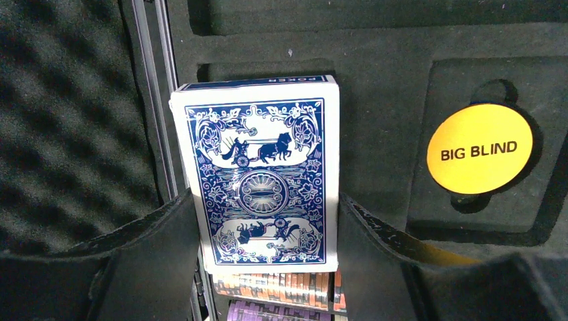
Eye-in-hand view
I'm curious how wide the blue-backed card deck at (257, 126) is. 2.5 in
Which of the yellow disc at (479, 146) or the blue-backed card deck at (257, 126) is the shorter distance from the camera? The blue-backed card deck
